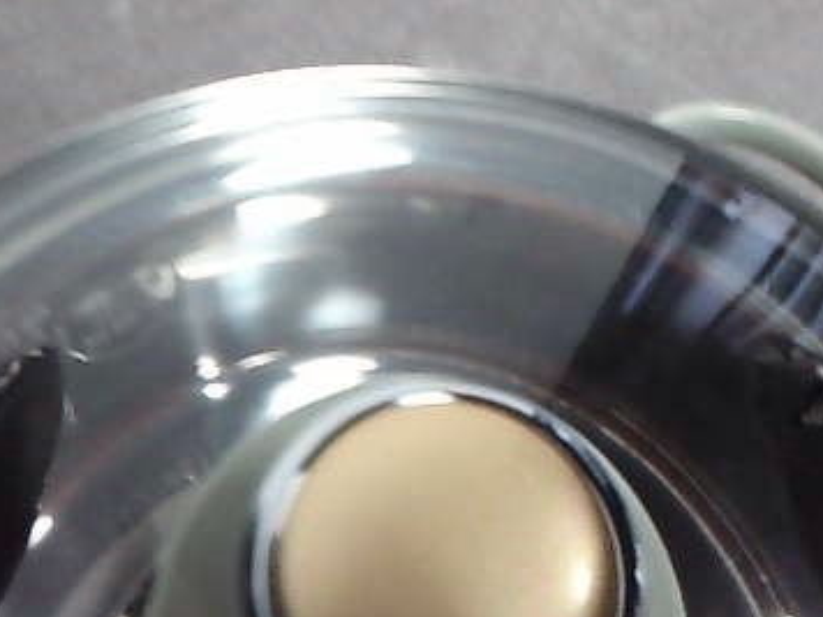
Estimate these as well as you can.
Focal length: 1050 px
[request] How far must the jaws travel forward to reach the level of the lid seen at [350, 188] in cm? Round it.
[reply] Around 10 cm forward.
[request] Operator question: is the lid seen at [350, 188] on the right of the gripper? (yes/no)
[reply] No.
[request] I'd like the distance from the camera to the knob seen at [445, 560]. In cm, please. Round it.
[reply] Approximately 12 cm.
